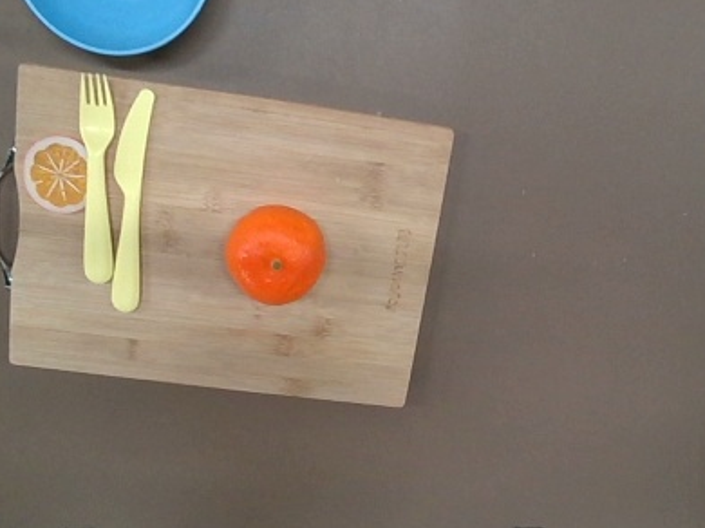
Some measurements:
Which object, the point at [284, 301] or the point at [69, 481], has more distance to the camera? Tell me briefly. The point at [69, 481], by depth.
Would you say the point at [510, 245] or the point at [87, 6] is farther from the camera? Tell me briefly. The point at [510, 245] sits farther back.
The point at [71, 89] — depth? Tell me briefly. About 51.8 centimeters.
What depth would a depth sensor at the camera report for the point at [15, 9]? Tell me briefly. Somewhere near 51.4 centimeters.
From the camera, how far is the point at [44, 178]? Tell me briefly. 52.8 centimeters, roughly.
